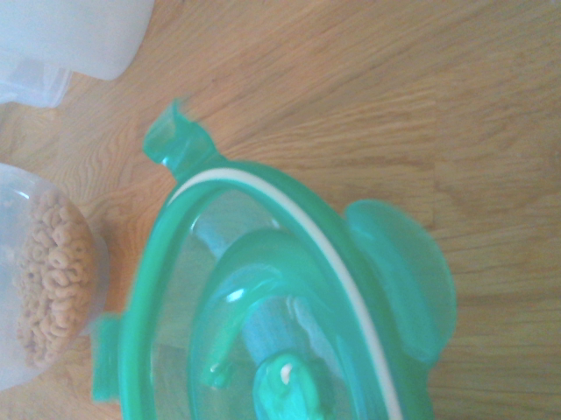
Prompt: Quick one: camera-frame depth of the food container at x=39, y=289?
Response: From the lens, the food container at x=39, y=289 is about 33.9 cm away.

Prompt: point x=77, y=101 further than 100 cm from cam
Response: no

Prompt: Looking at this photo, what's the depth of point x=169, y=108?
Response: The distance between the lens and point x=169, y=108 is 32.8 cm.

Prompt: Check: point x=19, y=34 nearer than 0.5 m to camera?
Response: yes

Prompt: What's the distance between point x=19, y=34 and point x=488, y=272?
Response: Between point x=19, y=34 and point x=488, y=272, the distance is 31.8 cm.

